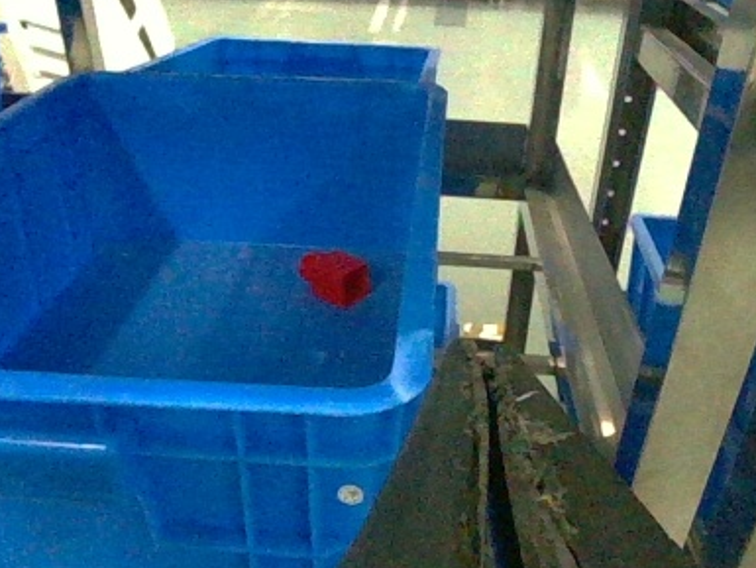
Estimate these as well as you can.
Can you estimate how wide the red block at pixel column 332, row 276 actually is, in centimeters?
I'd say 5.8 centimeters.
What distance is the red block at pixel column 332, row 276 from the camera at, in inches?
Around 25.2 inches.
